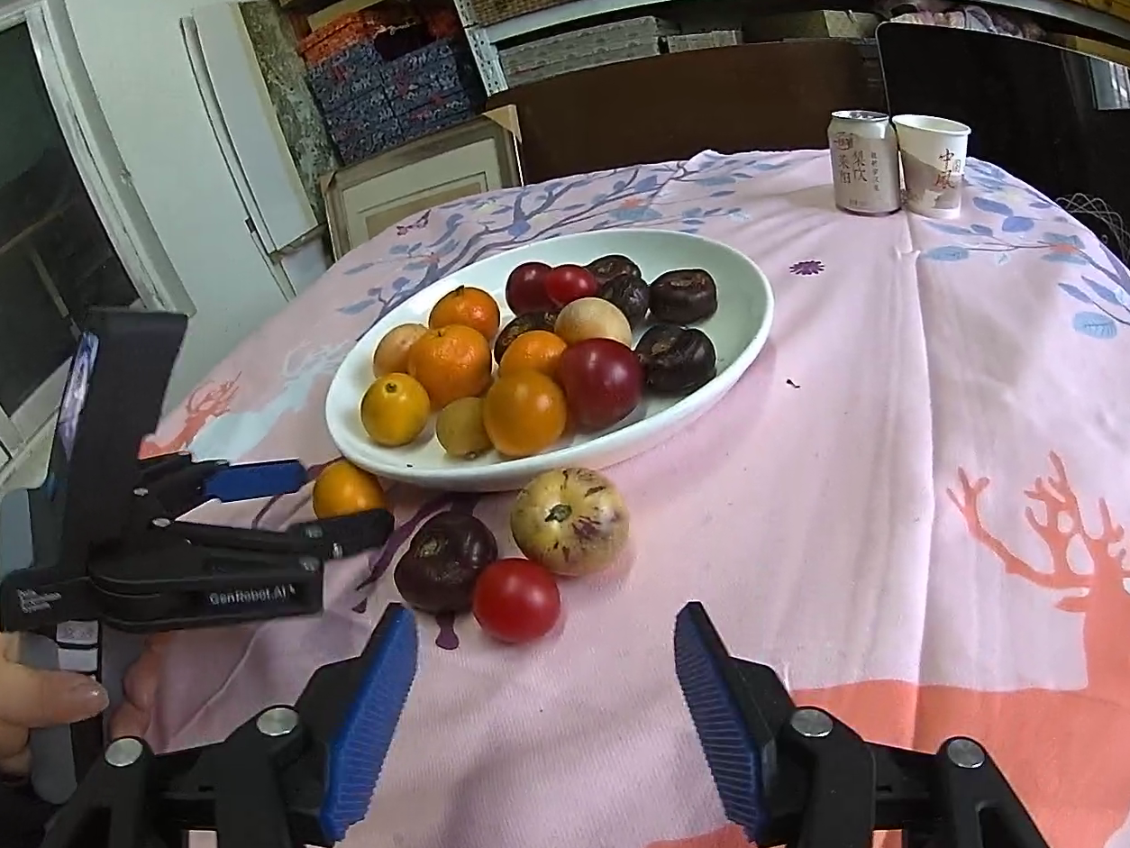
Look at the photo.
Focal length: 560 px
For the red tomato at 516,593, the width is 29 mm.
The image puts the dark fruit at 681,296 at a depth of 293 mm.
The Euclidean distance from the drink can at 861,138 to the red tomato at 516,593 measures 449 mm.
